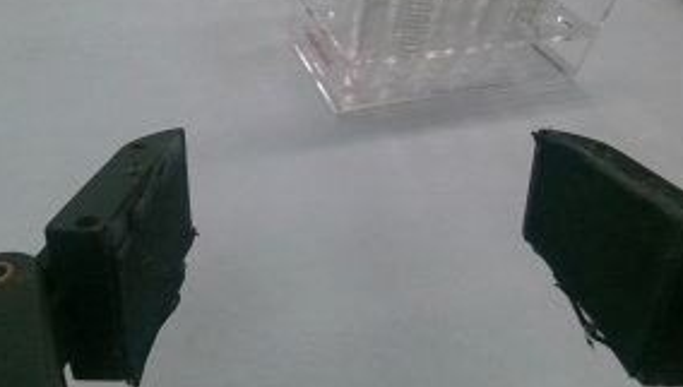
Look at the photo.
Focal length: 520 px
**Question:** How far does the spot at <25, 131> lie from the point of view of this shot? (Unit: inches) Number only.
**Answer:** 9.0

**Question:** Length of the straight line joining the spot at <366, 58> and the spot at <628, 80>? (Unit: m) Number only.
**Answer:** 0.179

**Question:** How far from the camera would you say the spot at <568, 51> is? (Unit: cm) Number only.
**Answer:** 33.8

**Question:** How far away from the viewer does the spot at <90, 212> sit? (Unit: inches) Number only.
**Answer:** 2.7

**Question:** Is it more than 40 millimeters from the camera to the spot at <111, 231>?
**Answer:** yes

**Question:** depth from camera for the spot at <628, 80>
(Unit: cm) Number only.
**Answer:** 32.4

